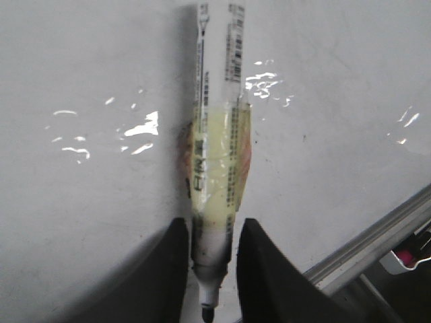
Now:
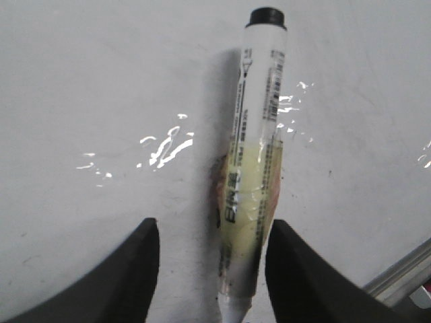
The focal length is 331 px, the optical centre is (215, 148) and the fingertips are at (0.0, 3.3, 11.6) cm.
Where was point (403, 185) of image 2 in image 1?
[376, 151]
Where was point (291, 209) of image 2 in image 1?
[265, 174]
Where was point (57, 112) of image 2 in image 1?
[10, 64]
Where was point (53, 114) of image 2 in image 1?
[6, 66]
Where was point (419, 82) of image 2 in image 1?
[396, 46]
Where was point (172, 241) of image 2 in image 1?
[140, 205]
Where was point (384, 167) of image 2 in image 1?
[358, 133]
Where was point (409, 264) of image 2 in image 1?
[380, 229]
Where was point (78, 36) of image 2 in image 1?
out of view
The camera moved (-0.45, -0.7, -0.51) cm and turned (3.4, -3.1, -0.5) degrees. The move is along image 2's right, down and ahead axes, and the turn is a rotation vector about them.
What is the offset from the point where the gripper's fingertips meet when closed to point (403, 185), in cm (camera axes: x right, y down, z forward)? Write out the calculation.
In image 1: (376, 151)
Lens distortion: small
With the camera's turn undone = (376, 151) rotated by (-3.4, 3.1, 0.5) degrees = (399, 173)
Shift in y = 173 - 185 = -12 px
Pixels from centre = 173 - 148 = 25 px
Depth = (focal length × move down - pixels from centre × move ahead) / shift = (331 × (-0.7) - 25 × (-0.51)) / (-12) = (-231.7 - (-12.75)) / (-12) = -218.95 / (-12) = 18.2 cm
Right of the camera = (x - centre x) × depth / focal length = (403 - 215) × 18.2 / 331 = 10.3 cm
Down from the camera = (y - centre y) × depth / focal length = (185 - 148) × 18.2 / 331 = 2.0 cm
Offset = (right, down, depth) - fingertips = (10.3, 2.0, 18.2) - (0.0, 3.3, 11.6) = (10.3, -1.3, 6.6) cm
Between the fingers? no
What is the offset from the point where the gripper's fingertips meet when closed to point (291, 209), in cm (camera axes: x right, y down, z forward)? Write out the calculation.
In image 1: (265, 174)
Lens distortion: small
With the camera's turn undone = (265, 174) rotated by (-3.4, 3.1, 0.5) degrees = (284, 195)
Shift in y = 195 - 209 = -14 px
Pixels from centre = 195 - 148 = 47 px
Depth = (focal length × move down - pixels from centre × move ahead) / shift = (331 × (-0.7) - 47 × (-0.51)) / (-14) = (-231.7 - (-23.97)) / (-14) = -207.73 / (-14) = 14.8 cm
Right of the camera = (x - centre x) × depth / focal length = (291 - 215) × 14.8 / 331 = 3.4 cm
Down from the camera = (y - centre y) × depth / focal length = (209 - 148) × 14.8 / 331 = 2.7 cm
Offset = (right, down, depth) - fingertips = (3.4, 2.7, 14.8) - (0.0, 3.3, 11.6) = (3.4, -0.6, 3.2) cm
Between the fingers? no
